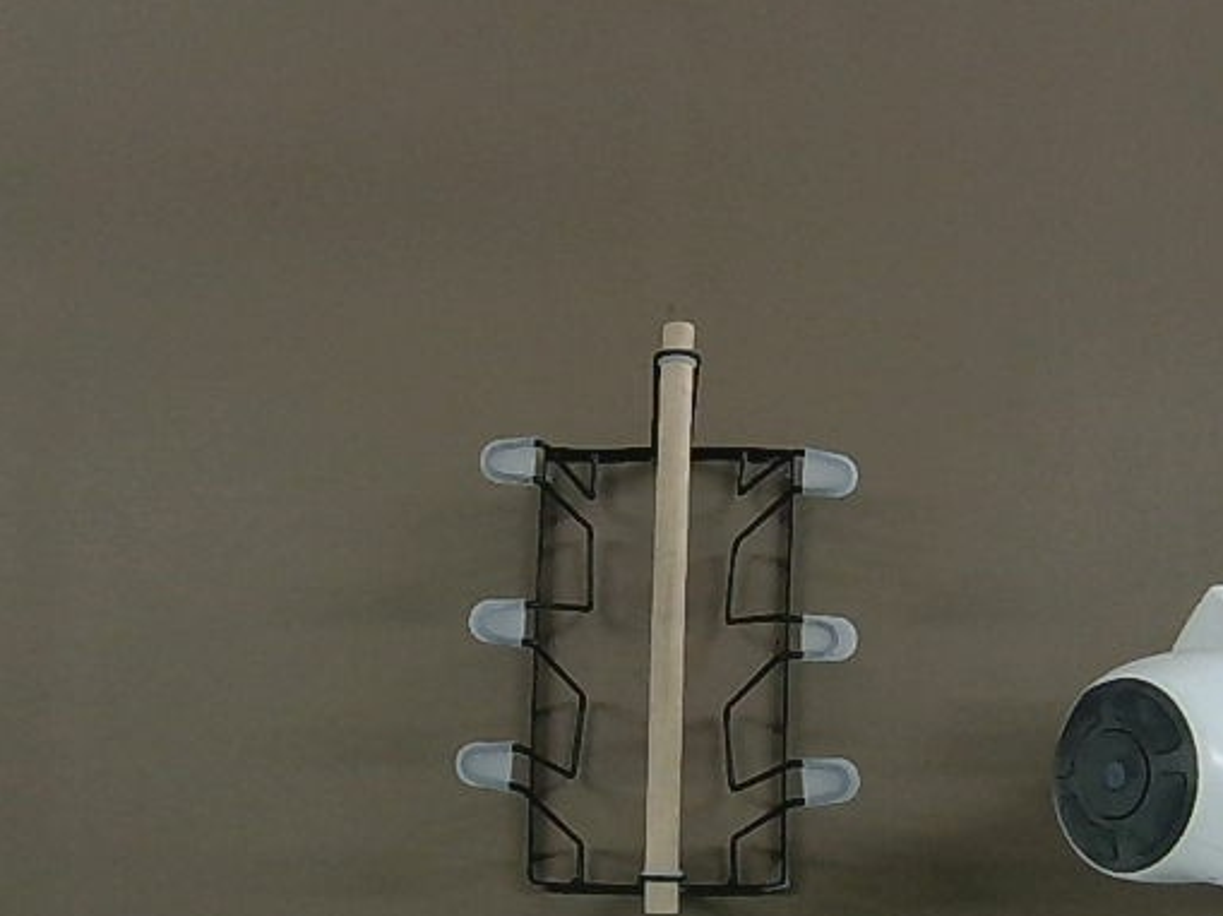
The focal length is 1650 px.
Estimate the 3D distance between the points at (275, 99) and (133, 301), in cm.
13.4
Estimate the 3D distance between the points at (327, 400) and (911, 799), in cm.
37.3
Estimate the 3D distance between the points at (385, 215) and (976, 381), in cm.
32.9
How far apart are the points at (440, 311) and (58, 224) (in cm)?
21.2
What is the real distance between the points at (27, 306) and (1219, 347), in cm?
63.7
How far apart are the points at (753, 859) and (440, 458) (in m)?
0.267
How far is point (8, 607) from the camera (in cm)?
86.0
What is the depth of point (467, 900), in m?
0.845
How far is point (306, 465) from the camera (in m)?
0.876
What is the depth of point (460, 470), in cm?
86.8
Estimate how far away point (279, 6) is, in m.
0.892
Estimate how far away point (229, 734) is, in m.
0.851
